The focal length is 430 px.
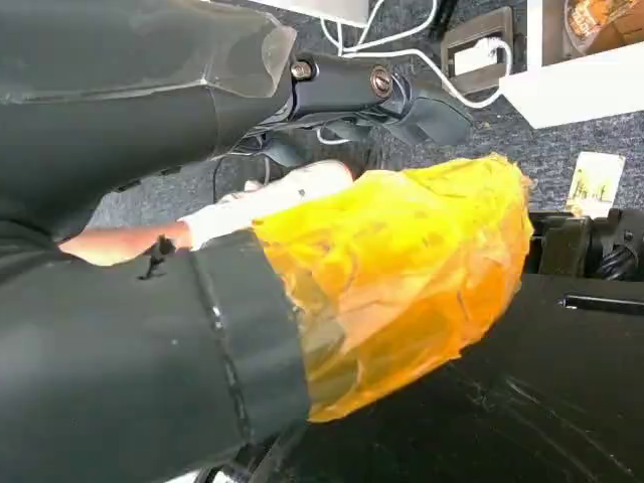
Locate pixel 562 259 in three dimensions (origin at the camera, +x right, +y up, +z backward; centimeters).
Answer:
(10.9, -0.8, -18.5)

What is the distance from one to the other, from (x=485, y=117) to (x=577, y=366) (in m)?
0.670

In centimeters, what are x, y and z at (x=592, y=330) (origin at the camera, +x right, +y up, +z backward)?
(8.9, -2.9, -13.4)

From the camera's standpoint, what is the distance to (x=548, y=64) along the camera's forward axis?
53.4 centimetres

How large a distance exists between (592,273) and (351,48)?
846mm

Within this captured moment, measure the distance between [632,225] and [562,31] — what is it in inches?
20.69

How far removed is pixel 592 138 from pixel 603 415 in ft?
2.029

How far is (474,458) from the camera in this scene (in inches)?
4.06

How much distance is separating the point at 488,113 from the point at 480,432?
2.284 feet

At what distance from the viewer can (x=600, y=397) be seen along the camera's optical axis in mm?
108

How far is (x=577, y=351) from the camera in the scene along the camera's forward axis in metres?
0.127

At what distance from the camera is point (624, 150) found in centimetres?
56.4

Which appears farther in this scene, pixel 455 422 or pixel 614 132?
pixel 614 132

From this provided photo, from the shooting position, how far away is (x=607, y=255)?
0.193 m

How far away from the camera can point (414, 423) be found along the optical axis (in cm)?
11.9

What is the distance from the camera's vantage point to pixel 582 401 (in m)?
0.108

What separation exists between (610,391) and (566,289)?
0.194 feet

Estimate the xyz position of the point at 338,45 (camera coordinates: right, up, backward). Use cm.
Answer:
(3.8, 42.6, -93.7)

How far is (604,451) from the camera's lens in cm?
9.4

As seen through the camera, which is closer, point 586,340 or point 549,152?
point 586,340
